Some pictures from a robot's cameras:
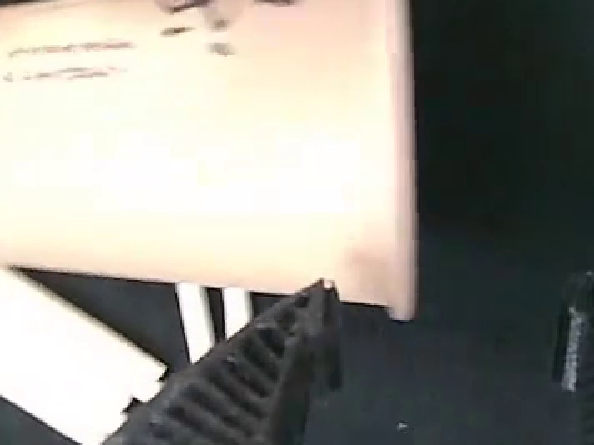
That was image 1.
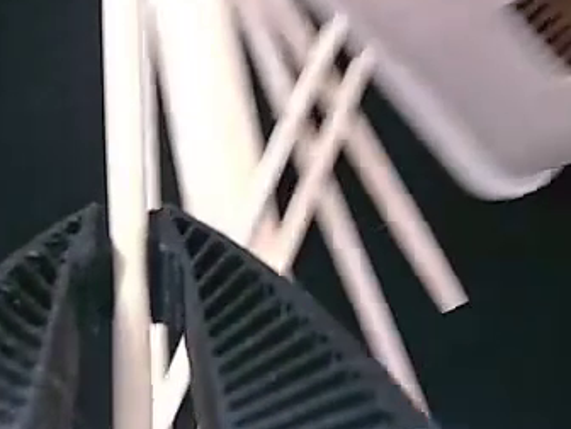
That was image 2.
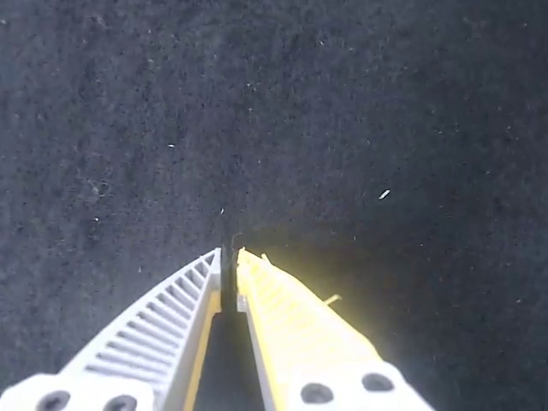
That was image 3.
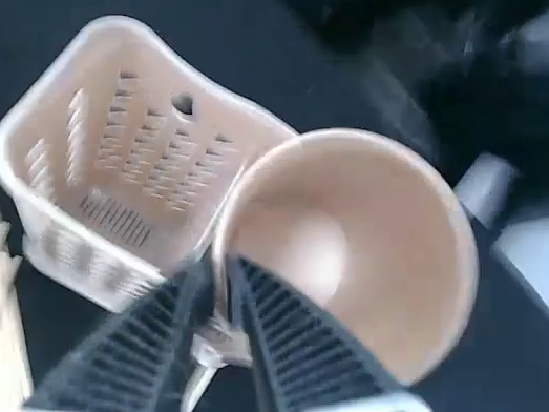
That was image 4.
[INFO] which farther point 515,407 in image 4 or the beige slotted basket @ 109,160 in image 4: point 515,407 in image 4
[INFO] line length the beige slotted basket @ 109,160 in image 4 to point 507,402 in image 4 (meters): 0.370
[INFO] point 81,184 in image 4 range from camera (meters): 0.311
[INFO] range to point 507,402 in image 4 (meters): 0.407
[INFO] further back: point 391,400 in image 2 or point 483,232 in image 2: point 483,232 in image 2
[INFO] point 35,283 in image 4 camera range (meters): 0.285
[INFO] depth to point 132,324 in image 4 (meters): 0.102
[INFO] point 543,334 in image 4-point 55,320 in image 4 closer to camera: point 55,320 in image 4
